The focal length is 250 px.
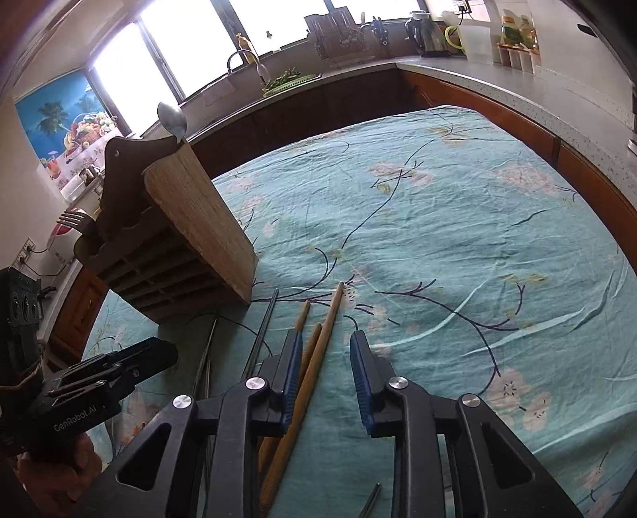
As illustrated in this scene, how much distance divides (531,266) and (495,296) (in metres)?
0.04

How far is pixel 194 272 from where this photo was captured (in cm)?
17.2

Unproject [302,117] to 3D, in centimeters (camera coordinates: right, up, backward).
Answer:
(-9.8, 72.5, -97.5)

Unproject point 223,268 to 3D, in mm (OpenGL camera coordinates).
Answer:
(-79, 4, -181)

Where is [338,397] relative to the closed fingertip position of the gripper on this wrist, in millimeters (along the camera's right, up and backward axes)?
(8, -37, -4)

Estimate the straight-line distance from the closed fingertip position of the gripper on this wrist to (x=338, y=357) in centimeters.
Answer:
2.7

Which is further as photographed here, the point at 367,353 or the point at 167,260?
the point at 167,260

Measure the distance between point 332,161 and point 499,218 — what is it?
230 millimetres

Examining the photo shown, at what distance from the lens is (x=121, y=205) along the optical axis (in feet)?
0.47

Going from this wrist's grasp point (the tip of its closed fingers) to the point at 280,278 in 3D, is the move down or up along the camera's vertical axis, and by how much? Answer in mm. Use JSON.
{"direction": "up", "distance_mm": 32}

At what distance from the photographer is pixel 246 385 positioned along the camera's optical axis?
0.08 meters

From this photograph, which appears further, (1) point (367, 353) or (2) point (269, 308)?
(2) point (269, 308)

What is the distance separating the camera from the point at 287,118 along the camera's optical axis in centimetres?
97.8

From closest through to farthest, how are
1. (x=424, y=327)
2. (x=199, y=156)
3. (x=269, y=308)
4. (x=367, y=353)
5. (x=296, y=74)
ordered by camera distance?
(x=367, y=353)
(x=424, y=327)
(x=269, y=308)
(x=296, y=74)
(x=199, y=156)

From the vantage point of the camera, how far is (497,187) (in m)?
0.19

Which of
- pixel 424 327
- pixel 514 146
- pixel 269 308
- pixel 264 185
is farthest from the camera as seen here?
pixel 264 185

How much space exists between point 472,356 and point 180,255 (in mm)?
204

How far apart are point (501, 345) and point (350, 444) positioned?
0.342 feet

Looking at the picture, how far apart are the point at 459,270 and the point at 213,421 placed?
0.548 ft

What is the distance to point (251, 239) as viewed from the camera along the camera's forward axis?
26.5 cm

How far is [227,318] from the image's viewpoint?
20.2 cm

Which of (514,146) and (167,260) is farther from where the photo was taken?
(514,146)

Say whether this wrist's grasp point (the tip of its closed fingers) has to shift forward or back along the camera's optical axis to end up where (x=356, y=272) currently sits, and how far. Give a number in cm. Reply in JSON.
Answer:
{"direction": "forward", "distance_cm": 5.6}

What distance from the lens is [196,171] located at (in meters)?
0.16

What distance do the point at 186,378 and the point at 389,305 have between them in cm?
18.1

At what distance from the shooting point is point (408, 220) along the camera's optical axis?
199mm

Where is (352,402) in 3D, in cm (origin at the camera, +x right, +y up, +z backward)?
(1.7, -7.5, -12.8)
